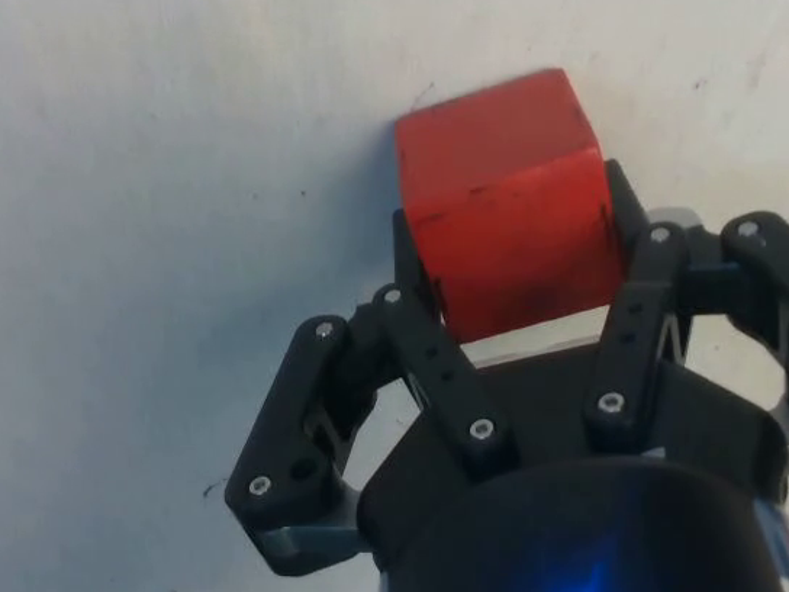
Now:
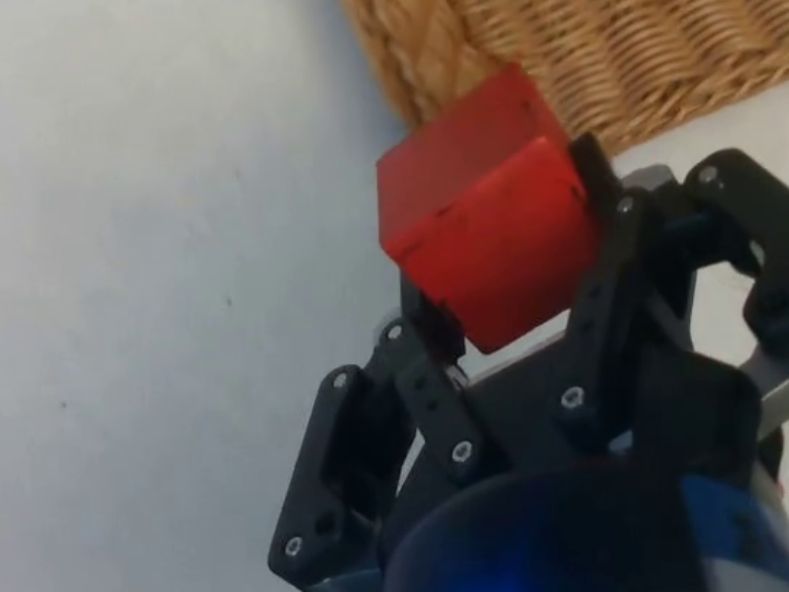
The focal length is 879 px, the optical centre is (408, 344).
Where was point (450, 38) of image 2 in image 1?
out of view
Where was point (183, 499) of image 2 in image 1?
[85, 192]
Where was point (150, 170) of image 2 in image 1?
out of view
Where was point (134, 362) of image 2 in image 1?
out of view
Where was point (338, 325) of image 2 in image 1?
out of view
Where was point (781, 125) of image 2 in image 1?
out of view
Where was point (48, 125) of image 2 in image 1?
out of view
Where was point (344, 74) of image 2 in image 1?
out of view
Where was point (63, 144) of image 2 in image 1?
out of view
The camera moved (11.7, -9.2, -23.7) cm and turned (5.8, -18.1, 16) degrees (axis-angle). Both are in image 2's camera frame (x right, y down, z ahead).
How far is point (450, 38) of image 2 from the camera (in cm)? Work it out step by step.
Match in image 1: out of view, so can't triangulate
Depth by eye ≈ 35.7 cm
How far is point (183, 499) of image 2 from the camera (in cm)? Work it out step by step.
Match in image 1: (85, 192)
Lens distortion: small
Without the rotation = (85, 192) rotated by (-5.8, 18.1, -16) degrees = (360, 339)
Parallax in x = 360 - 183 = 177 px
Pixels from centre = 360 - 408 = -48 px
Depth = (focal length · move right - pixels from centre · move ahead) / parallax = (879 · 11.7 - (-48) · (-23.7)) / 177 = (10284.3 - 1137.6) / 177 = 9146.7 / 177 = 51.7 cm
